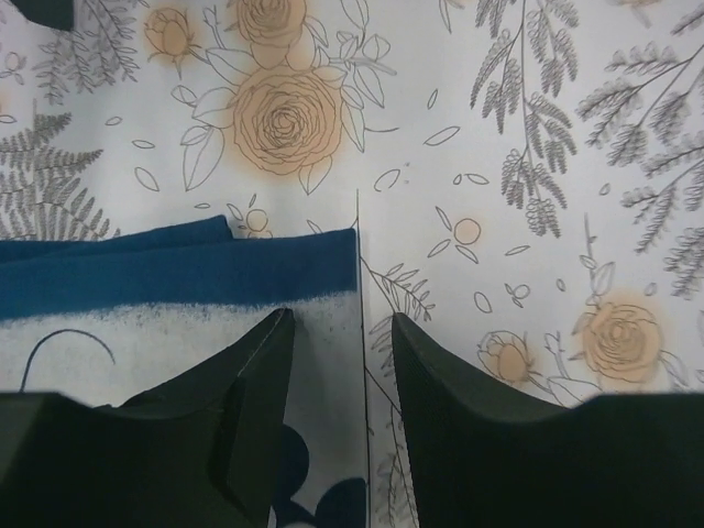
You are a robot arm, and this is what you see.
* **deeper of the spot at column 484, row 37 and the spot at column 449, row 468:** spot at column 484, row 37
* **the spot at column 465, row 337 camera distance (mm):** 152
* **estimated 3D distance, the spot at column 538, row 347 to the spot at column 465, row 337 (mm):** 25
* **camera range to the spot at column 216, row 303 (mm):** 154
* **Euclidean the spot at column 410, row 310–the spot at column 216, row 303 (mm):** 70
